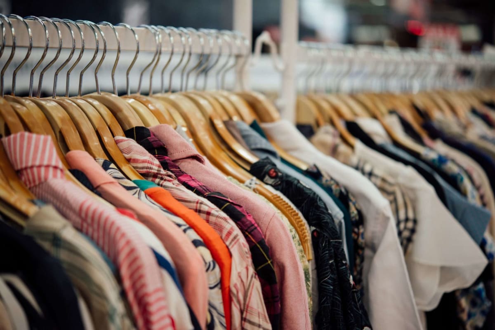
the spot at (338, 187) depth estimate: 1.293 meters
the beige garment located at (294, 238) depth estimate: 1.128 meters
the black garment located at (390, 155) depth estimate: 1.502 meters
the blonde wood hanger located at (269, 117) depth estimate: 1.415 meters
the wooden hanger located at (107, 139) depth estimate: 1.110 meters
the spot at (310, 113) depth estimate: 1.635 meters
